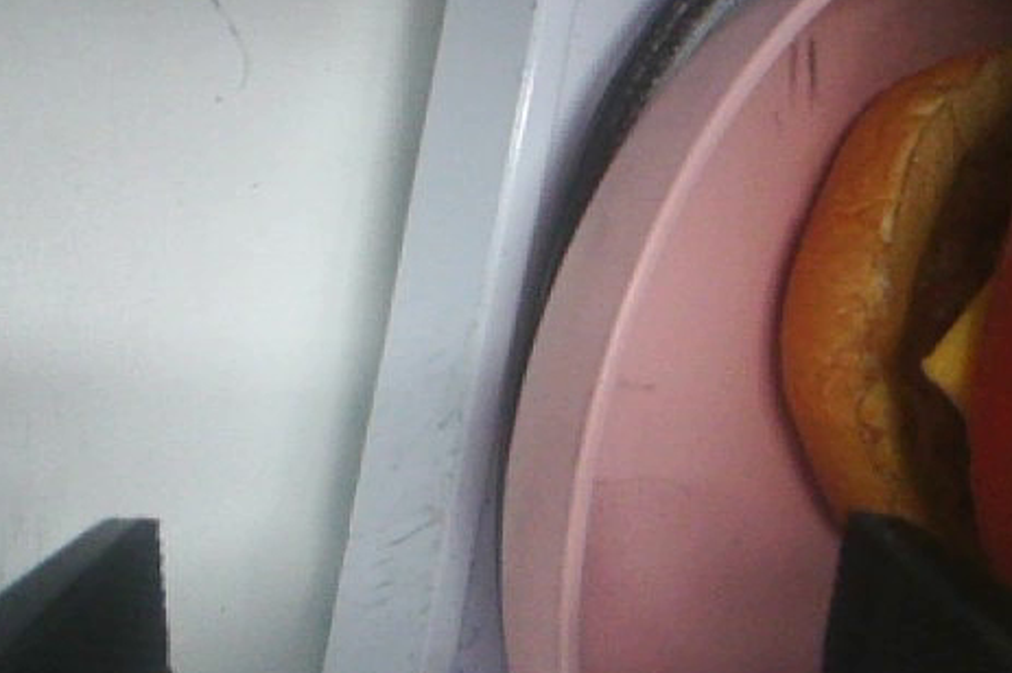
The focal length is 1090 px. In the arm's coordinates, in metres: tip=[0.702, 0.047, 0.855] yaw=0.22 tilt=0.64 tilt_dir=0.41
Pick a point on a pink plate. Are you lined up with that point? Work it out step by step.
Pink plate: at (674, 551)
Where the gripper would land if lowered straight down: (163, 375)
Gap right in the image ≈ 0.069 m
Gap up in the image ≈ -0.030 m
Image right, in the arm's axes = (cos(yaw), sin(yaw)) = (cos(0.22), sin(0.22)) = (0.976, 0.218)
Image up, in the arm's axes = (-sin(yaw), cos(yaw)) = (-0.218, 0.976)
Move = gap right × image right + gap up × image up = 0.069 × (0.976, 0.218) + (-0.030) × (-0.218, 0.976) = (0.074, -0.014) m
Goal = tip + move = (0.702, 0.047) + (0.074, -0.014) = (0.776, 0.033) m
Distance to move = √(0.074² + (-0.014)²) = 0.075 m
Lined up (within 0.02 m)? 0.075 ≥ 0.02, so no
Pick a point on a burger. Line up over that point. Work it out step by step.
Burger: at (980, 313)
Where the gripper would land if lowered straight down: (163, 375)
Gap right in the image ≈ 0.092 m
Gap up in the image ≈ 0.019 m
Image right, in the arm's axes = (cos(yaw), sin(yaw)) = (cos(0.22), sin(0.22)) = (0.976, 0.218)
Image up, in the arm's axes = (-sin(yaw), cos(yaw)) = (-0.218, 0.976)
Move = gap right × image right + gap up × image up = 0.092 × (0.976, 0.218) + 0.019 × (-0.218, 0.976) = (0.086, 0.039) m
Goal = tip + move = (0.702, 0.047) + (0.086, 0.039) = (0.788, 0.086) m
Distance to move = √(0.086² + 0.039²) = 0.094 m
Already lined up (within 0.02 m)? 0.094 ≥ 0.02, so no
